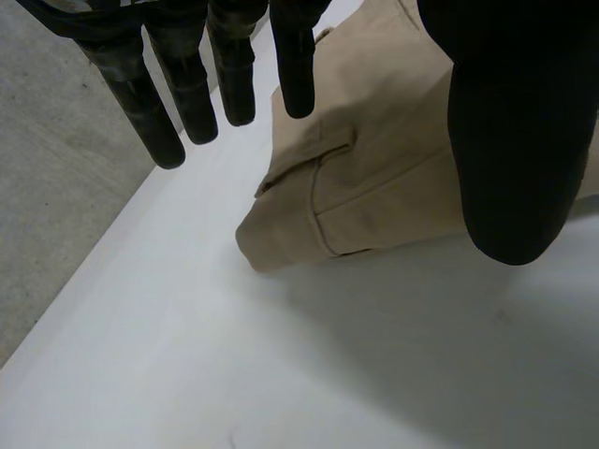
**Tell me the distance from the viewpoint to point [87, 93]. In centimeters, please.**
56.3 cm

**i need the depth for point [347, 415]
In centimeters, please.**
12.2 cm

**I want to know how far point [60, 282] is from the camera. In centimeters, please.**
54.8 cm

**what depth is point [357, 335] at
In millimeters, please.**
141 mm

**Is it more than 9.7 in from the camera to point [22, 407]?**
Yes

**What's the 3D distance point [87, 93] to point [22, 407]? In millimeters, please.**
443 mm

